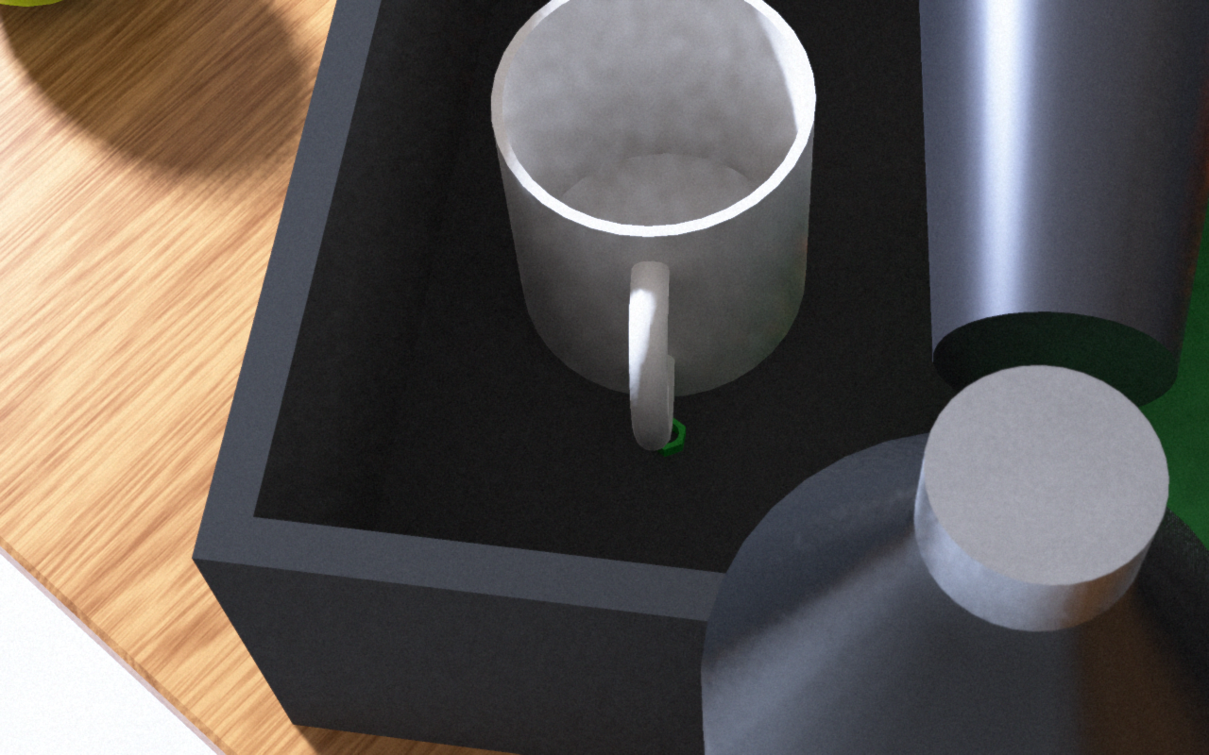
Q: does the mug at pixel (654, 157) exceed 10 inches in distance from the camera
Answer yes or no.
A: yes
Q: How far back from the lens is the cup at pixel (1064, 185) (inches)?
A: 19.7 inches
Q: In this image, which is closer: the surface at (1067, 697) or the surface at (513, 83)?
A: the surface at (1067, 697)
